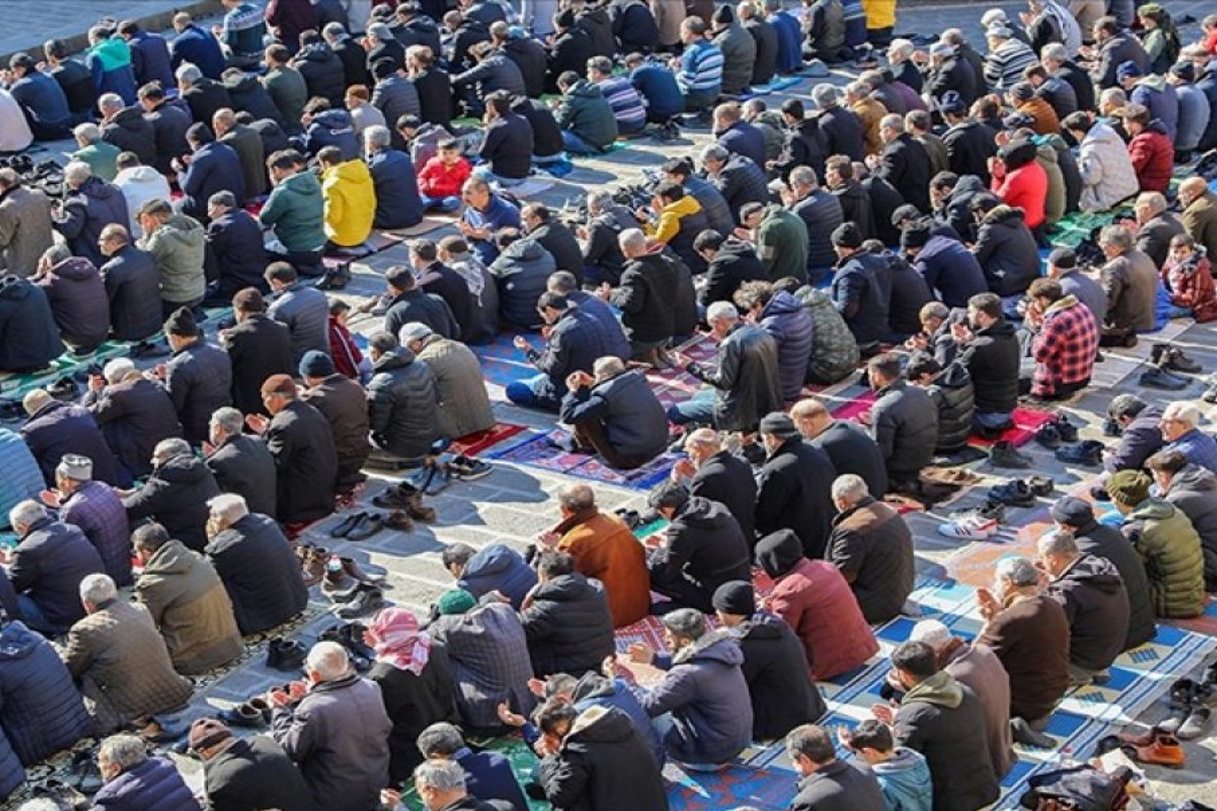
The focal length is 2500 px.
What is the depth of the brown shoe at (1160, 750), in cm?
1522.7
